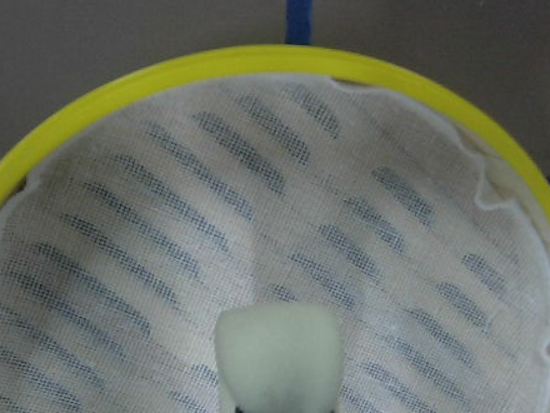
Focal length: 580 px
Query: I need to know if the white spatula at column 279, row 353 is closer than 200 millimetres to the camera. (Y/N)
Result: Y
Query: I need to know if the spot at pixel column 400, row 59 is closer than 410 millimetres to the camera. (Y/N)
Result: Y
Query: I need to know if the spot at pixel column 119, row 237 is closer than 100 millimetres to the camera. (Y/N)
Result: N
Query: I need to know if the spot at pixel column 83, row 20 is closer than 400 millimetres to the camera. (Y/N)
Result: Y
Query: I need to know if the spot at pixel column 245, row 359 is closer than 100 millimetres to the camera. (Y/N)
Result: N
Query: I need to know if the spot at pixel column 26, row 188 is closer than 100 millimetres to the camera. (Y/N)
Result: N
